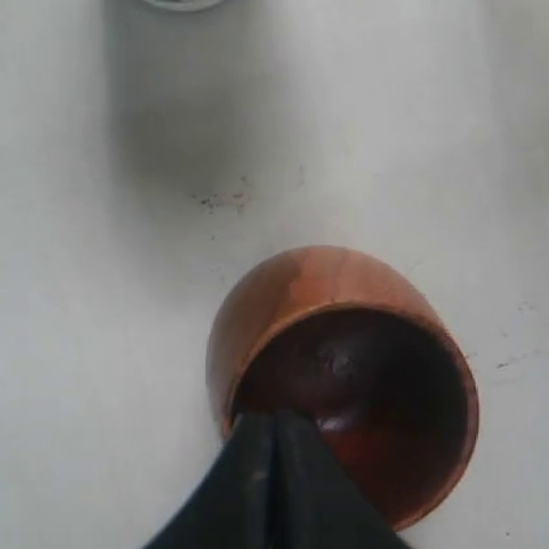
Is the wooden cup near x=323, y=333 rightward of where the gripper currently is? Return a boolean.

true

I need the approach-axis distance from the fingertips to the wooden cup near x=323, y=333. [inches]

About 4.0 in.

